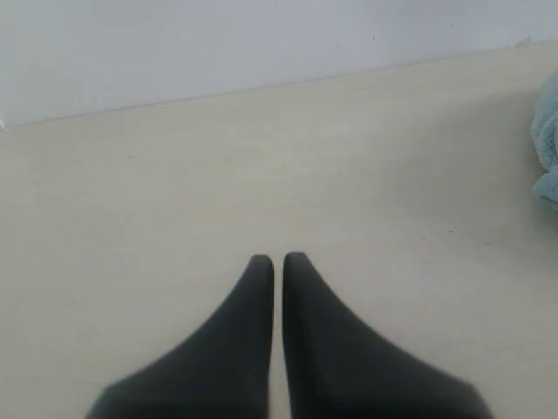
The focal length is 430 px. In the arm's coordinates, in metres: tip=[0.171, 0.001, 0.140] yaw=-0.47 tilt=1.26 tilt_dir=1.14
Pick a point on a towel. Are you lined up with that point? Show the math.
Towel: at (547, 145)
Spot straight below the gripper: below the image
Error right in the image ≈ 0.214 m
Error up in the image ≈ 0.238 m
Image right, in the arm's axes = (cos(yaw), sin(yaw)) = (cos(-0.47), sin(-0.47)) = (0.892, -0.453)
Image up, in the arm's axes = (-sin(yaw), cos(yaw)) = (0.453, 0.892)
Move = error right × image right + error up × image up = 0.214 × (0.892, -0.453) + 0.238 × (0.453, 0.892) = (0.299, 0.115) m
New position = tip + move = (0.171, 0.001) + (0.299, 0.115) = (0.470, 0.116) m
Distance to move = √(0.299² + 0.115²) = 0.320 m
Lined up (within 0.02 m)? 0.320 ≥ 0.02, so no
